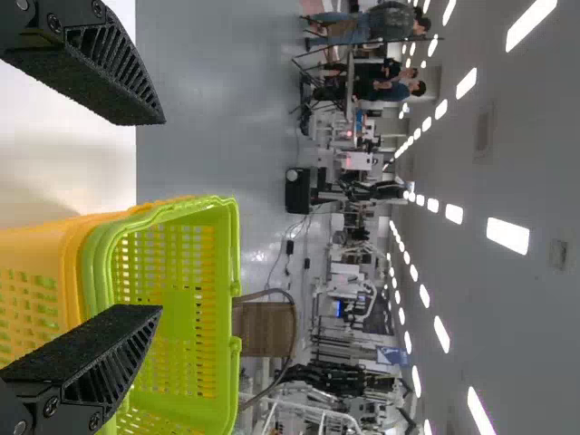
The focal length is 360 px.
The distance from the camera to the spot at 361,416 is 3.37 meters.
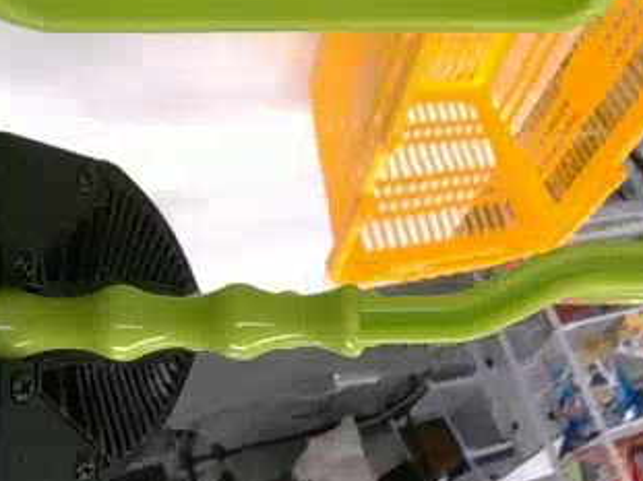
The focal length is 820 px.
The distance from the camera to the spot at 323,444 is 3.68 meters.
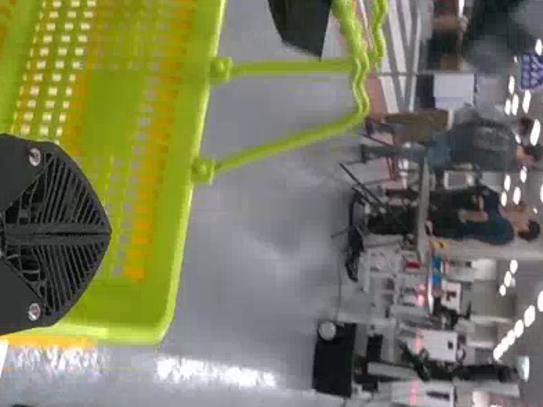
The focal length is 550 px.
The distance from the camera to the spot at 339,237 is 4.93 meters.
